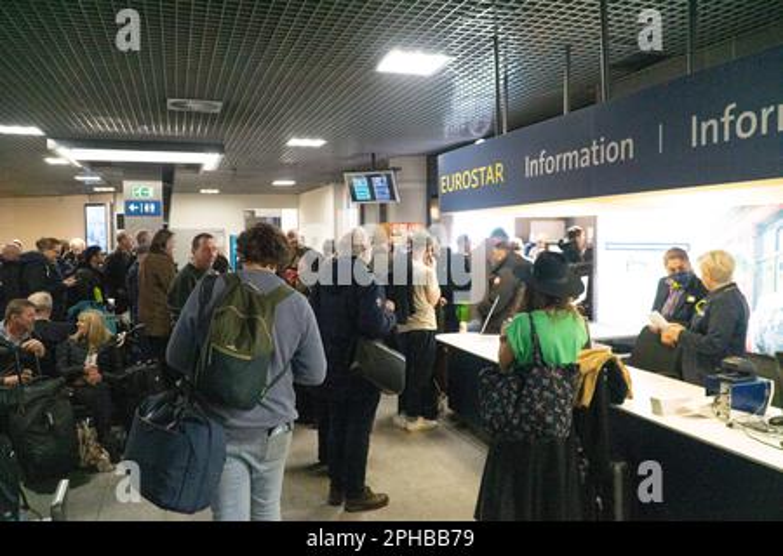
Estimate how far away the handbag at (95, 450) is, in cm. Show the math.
Edges: (84, 419), (99, 472)
Real span ~ 33.8 cm
Span in the image = sqrt((99 - 84)**2 + (472 - 419)**2) = 55 px
Focal length ~ 600 px
Distance = focal length * real span / span in the image = 600 * 33.8 / 55 = 368.7 cm
